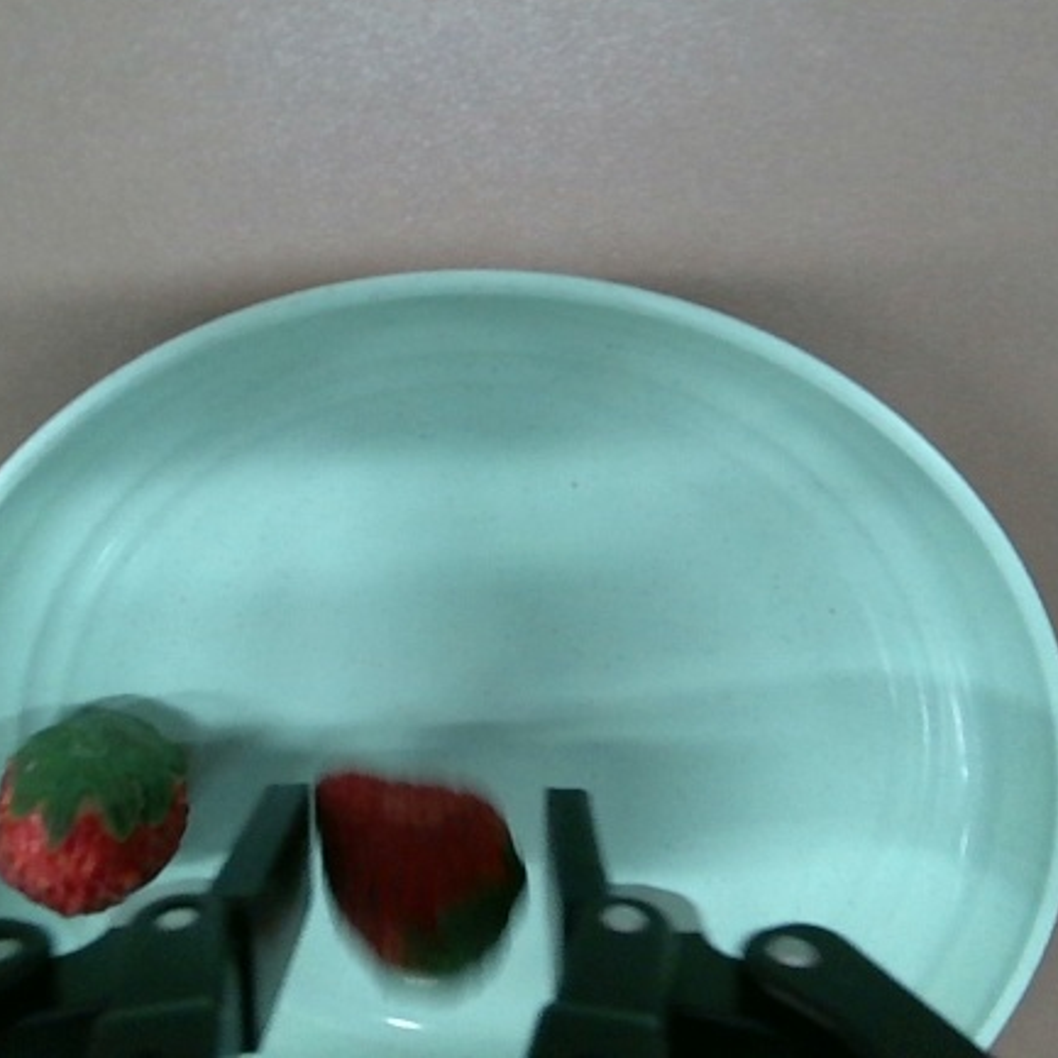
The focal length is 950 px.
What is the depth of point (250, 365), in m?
0.141
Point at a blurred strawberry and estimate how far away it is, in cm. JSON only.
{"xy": [421, 868], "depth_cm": 14.1}
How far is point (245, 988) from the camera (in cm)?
12.3
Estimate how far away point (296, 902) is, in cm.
15.3
